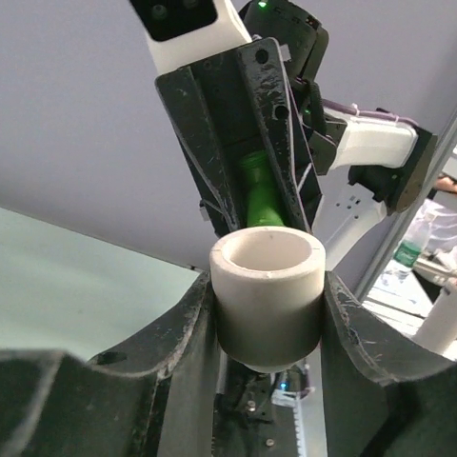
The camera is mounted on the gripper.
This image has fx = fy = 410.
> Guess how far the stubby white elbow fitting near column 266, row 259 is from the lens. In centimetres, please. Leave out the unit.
12.8
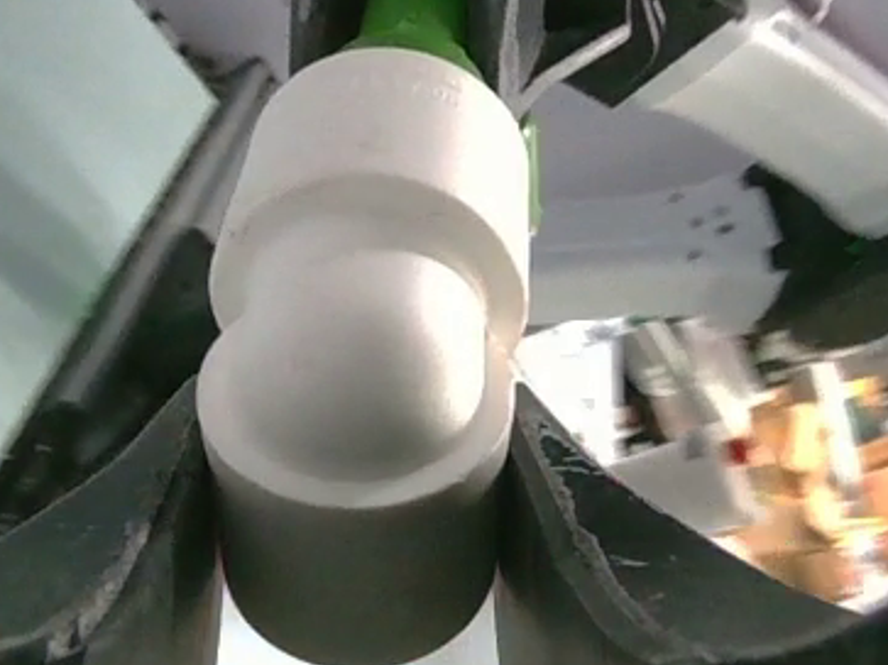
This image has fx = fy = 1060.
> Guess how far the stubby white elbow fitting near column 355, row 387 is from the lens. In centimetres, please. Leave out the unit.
10.3
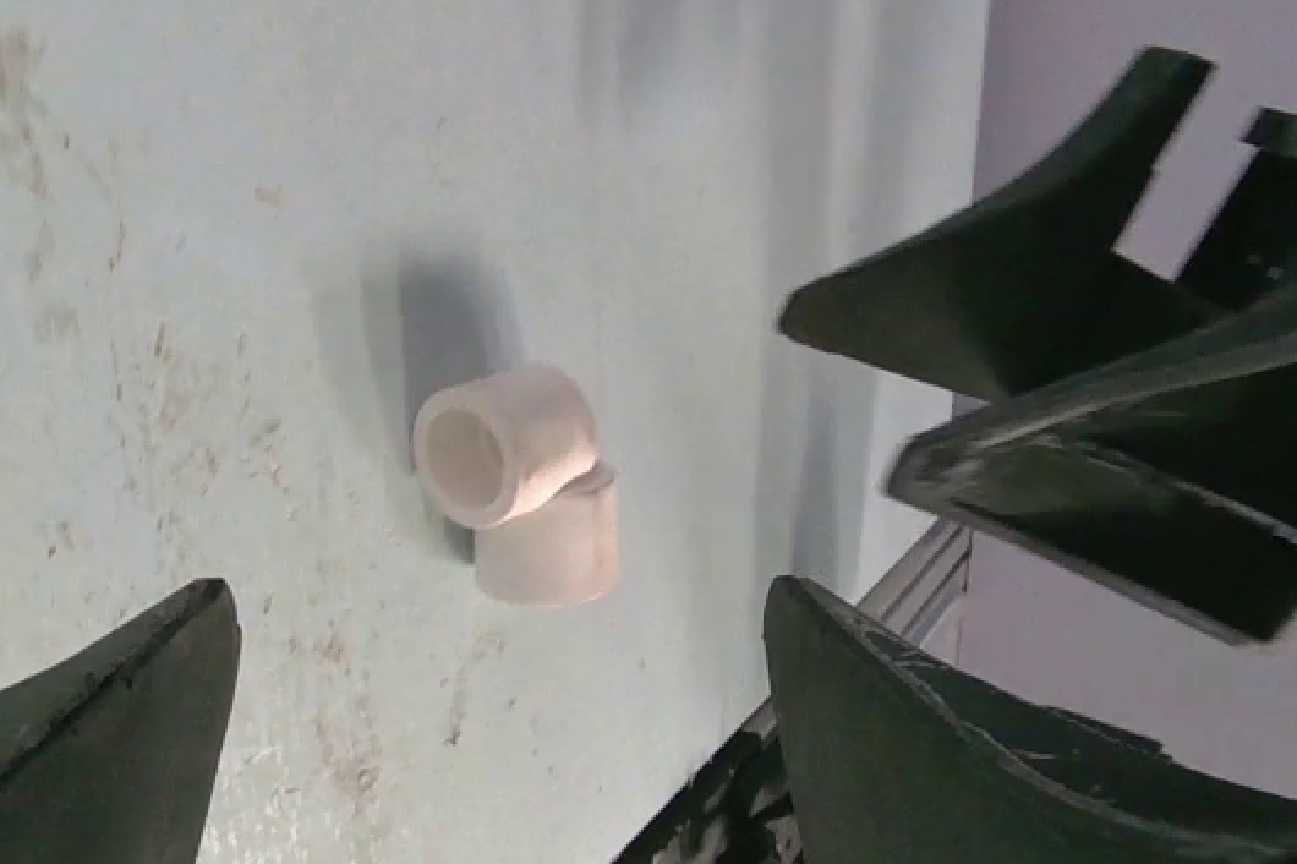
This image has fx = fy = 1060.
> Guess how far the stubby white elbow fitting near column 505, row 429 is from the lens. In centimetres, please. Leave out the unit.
23.5
